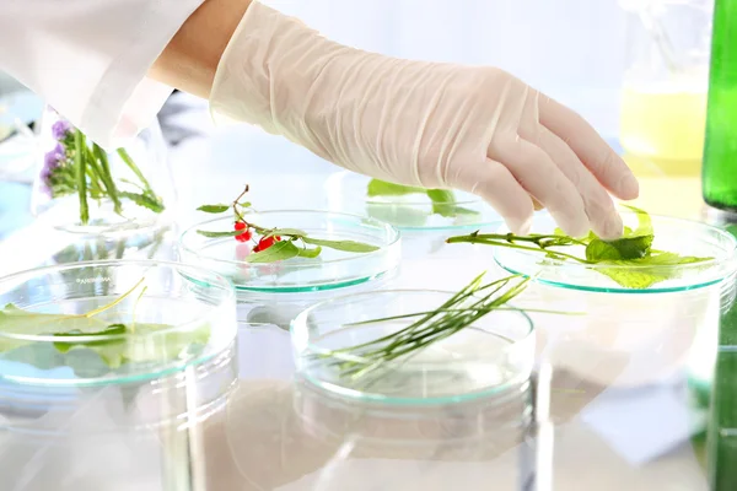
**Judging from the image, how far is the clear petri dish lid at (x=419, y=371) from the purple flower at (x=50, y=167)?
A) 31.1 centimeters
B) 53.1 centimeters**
A

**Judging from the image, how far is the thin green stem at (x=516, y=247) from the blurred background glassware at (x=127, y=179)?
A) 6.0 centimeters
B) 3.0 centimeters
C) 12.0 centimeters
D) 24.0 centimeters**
D

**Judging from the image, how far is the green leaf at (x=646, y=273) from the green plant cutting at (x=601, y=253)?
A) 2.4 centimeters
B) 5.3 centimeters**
A

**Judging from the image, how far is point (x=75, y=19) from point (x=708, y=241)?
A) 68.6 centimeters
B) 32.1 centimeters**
B

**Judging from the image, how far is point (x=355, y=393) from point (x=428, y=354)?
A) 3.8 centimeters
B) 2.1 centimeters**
A

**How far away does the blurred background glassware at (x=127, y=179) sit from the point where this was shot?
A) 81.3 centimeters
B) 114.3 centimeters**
A

